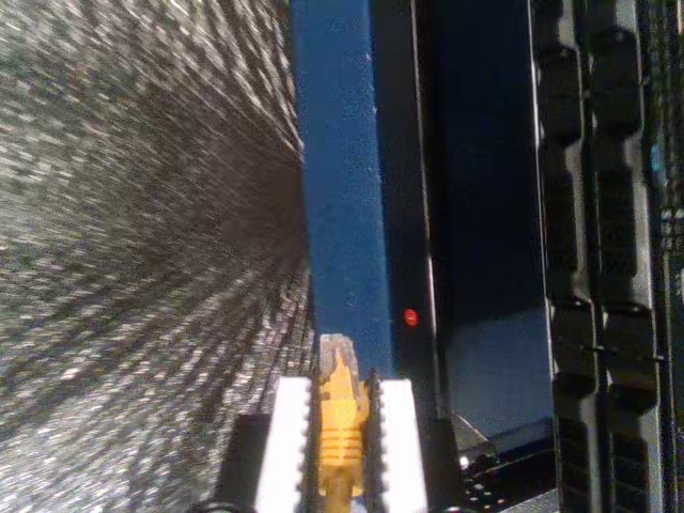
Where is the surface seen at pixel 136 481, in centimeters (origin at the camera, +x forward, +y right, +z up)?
(29.7, -9.7, -10.3)

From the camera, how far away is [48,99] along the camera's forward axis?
0.920 ft

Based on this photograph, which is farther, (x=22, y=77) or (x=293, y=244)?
(x=293, y=244)

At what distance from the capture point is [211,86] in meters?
0.319

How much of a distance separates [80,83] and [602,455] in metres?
0.278

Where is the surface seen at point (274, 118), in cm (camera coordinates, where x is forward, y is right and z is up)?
(33.8, -3.9, 7.1)

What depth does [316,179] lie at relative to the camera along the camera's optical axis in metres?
0.349

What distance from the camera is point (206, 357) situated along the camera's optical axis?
12.54 inches

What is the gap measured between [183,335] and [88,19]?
0.485 feet

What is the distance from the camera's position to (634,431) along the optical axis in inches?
10.61

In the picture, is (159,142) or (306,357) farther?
(306,357)

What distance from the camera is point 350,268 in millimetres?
352

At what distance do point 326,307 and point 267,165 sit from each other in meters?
0.083

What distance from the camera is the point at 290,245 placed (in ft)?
1.136

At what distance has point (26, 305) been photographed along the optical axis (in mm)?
275

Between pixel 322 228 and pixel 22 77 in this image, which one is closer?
pixel 22 77

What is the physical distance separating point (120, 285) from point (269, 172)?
0.094 metres
